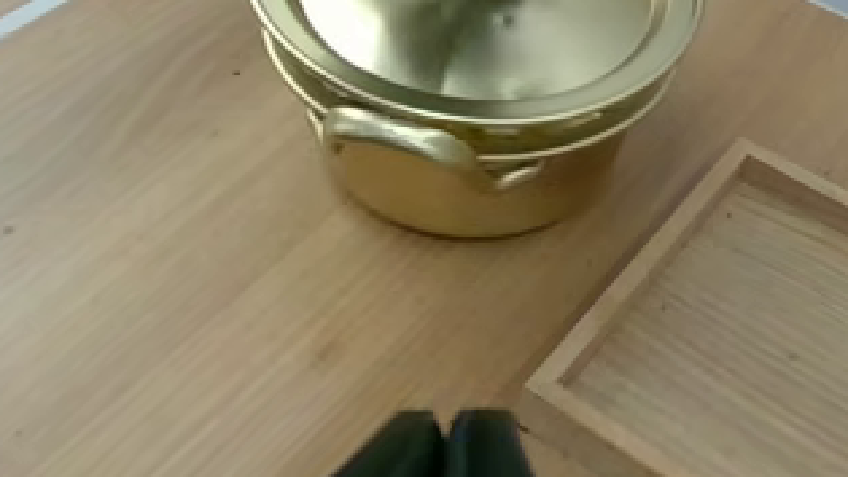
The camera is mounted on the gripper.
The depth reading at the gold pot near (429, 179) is 38.1 centimeters.
